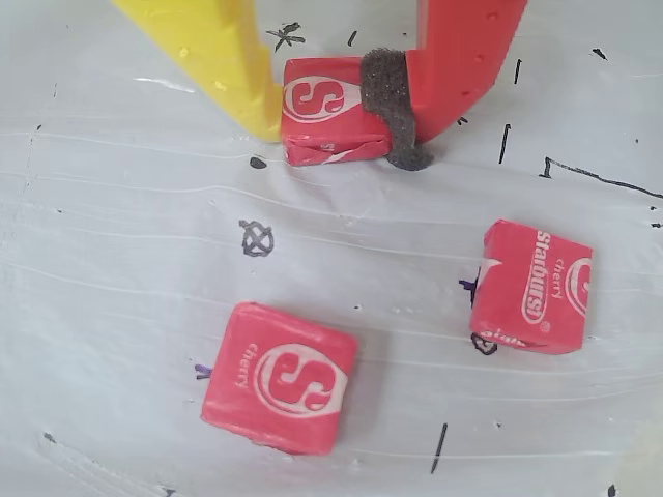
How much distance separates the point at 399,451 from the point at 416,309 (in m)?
0.069

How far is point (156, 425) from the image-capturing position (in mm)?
126

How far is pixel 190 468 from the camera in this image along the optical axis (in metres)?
0.124

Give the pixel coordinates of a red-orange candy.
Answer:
[322, 104]

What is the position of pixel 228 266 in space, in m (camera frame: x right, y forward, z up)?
(-0.050, 0.134, -0.010)

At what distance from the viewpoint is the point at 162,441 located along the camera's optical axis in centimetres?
12.5

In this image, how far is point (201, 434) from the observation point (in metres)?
0.125

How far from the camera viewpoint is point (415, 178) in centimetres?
14.2

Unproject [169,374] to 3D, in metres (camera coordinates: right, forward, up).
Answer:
(-0.078, 0.129, -0.064)

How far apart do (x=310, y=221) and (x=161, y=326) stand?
94 millimetres

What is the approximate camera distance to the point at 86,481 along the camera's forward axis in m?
0.119

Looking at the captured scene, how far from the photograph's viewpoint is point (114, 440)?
0.124 meters

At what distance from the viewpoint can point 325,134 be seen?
12.2 centimetres

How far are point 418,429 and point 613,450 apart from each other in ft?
0.333

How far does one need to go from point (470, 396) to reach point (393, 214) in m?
0.099
